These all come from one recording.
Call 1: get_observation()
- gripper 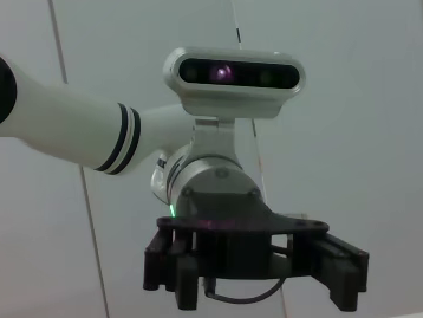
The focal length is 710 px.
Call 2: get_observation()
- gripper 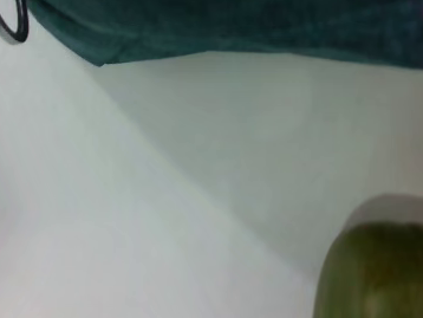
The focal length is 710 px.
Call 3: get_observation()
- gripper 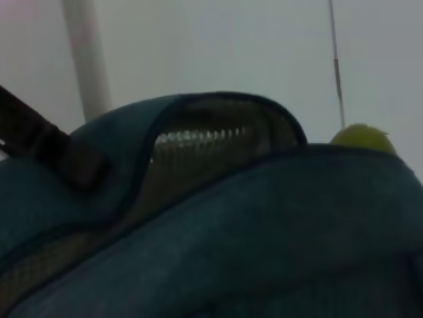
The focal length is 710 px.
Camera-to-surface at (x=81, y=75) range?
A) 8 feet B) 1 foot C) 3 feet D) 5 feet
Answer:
D
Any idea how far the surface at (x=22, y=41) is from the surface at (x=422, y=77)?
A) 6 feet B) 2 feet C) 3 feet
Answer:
C
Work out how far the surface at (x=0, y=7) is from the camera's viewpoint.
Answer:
4 feet
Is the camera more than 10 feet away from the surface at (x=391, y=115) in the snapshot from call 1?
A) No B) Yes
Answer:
A
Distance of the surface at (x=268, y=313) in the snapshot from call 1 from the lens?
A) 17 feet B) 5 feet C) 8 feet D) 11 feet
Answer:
B
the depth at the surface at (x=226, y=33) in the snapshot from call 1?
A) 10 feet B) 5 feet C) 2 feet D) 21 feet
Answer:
B
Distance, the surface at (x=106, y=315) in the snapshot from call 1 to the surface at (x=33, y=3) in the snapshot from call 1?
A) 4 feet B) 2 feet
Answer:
B
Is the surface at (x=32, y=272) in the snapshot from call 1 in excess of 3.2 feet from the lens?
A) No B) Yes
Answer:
B
